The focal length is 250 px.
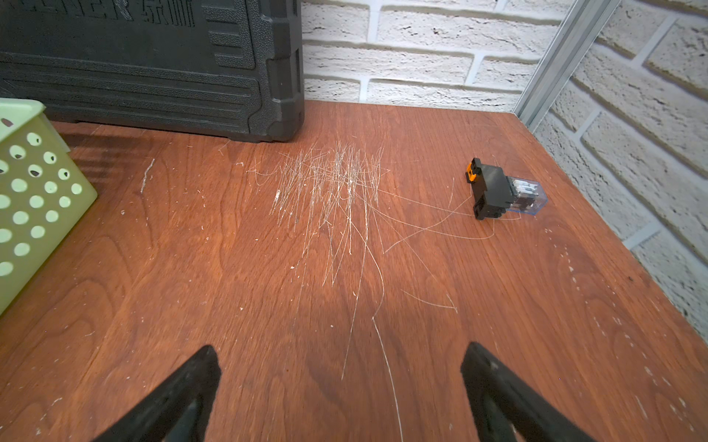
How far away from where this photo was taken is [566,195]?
27.3cm

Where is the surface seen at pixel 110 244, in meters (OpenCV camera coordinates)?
(-0.198, 0.020, 0.208)

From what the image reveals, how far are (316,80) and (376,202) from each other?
0.272 metres

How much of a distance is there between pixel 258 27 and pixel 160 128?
181 mm

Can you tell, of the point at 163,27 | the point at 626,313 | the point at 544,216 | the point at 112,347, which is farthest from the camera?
the point at 544,216

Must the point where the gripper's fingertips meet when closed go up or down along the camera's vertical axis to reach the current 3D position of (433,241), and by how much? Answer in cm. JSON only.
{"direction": "up", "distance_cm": 3.1}

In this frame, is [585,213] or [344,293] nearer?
[344,293]

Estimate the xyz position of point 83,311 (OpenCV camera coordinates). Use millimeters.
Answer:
(-185, 61, 175)

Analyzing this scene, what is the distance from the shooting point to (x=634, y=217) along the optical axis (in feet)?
0.961

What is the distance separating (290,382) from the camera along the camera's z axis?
153 millimetres

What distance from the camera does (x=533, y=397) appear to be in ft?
0.220

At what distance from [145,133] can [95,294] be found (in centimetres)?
19.9

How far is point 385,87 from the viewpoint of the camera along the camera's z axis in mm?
419

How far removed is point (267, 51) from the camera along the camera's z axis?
0.231 m

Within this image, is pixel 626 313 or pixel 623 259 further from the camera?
pixel 623 259

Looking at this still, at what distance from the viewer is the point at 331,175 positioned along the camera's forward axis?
0.279 m

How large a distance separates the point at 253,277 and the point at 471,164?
0.894 ft

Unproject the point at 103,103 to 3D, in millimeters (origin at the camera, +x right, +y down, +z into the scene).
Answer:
(-276, -123, 282)

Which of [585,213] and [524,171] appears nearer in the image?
[585,213]

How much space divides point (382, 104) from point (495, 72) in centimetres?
18.4

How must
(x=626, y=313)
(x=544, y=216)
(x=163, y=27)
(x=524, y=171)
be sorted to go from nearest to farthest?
(x=626, y=313) → (x=163, y=27) → (x=544, y=216) → (x=524, y=171)

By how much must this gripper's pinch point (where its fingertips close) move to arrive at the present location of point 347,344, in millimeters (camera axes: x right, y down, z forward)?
(1, 29, 73)

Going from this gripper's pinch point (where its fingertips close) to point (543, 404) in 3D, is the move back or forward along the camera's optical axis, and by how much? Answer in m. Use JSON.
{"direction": "back", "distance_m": 0.030}

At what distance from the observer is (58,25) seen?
0.727 feet

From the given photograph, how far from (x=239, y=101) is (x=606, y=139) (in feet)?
1.508

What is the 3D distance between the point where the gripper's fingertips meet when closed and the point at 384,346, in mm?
84

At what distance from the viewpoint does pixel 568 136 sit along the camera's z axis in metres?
0.381
